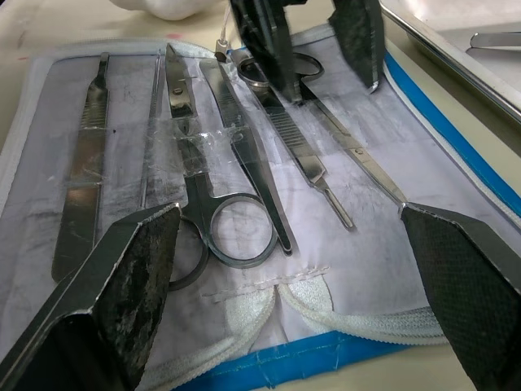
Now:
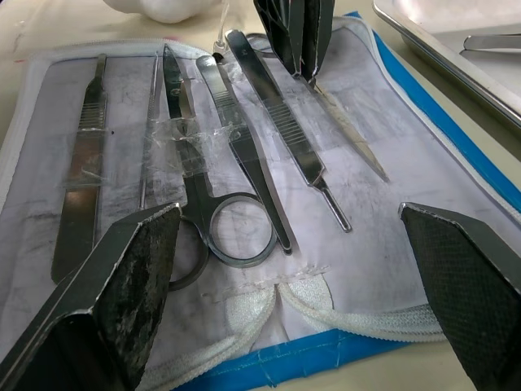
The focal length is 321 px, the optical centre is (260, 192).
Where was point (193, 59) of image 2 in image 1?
[195, 57]
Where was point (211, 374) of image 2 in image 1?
[209, 375]
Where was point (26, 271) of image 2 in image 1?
[27, 270]
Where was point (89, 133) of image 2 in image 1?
[91, 132]
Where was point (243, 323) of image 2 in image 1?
[242, 324]
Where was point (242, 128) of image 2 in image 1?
[244, 130]
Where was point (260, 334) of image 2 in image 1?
[259, 335]
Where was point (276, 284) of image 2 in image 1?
[276, 285]
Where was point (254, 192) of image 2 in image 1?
[255, 193]
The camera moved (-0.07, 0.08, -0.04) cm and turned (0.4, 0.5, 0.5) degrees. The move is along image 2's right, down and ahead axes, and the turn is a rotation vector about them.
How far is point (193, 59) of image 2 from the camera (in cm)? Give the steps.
Same point in image 1: (195, 57)
Lens distortion: small
Without the rotation = (195, 57) rotated by (-0.4, -0.5, -0.5) degrees = (191, 60)
Parallax in x = 191 - 193 = -2 px, too small to triangulate
Depth ≈ 16.8 cm
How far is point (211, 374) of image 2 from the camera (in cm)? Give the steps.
Same point in image 1: (209, 375)
Lens distortion: small
Without the rotation = (209, 375) rotated by (-0.4, -0.5, -0.5) degrees = (208, 379)
Parallax in y = 379 - 374 = 5 px, too small to triangulate
Depth ≈ 7.8 cm
